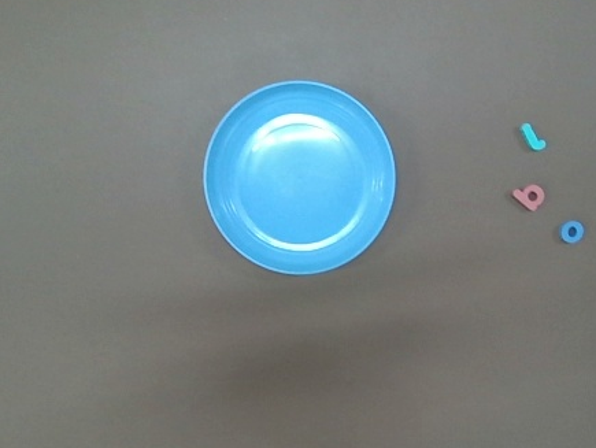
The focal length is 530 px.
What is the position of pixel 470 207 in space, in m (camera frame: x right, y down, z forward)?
(0.190, -0.018, 0.581)

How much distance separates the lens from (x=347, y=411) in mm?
606

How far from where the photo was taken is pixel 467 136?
0.572 meters

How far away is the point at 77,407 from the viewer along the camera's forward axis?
1.996 ft

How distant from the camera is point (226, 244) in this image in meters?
0.587

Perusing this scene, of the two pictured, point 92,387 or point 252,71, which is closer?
point 252,71

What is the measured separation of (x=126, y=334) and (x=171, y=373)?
0.220 ft

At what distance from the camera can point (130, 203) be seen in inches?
22.96

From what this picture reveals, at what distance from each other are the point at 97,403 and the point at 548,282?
1.762ft

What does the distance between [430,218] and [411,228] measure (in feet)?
0.077

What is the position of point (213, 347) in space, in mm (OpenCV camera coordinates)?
(-96, 141, 600)

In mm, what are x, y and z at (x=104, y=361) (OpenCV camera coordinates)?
(-220, 157, 602)

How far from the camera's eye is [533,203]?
575mm

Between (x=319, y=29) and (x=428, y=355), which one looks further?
(x=428, y=355)

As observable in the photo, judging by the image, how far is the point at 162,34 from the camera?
0.564 metres

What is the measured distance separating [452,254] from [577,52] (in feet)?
0.814

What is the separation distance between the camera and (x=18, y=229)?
58.7cm

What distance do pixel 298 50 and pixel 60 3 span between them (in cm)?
24.2

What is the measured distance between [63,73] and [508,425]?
24.94 inches

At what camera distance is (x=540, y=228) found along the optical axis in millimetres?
582
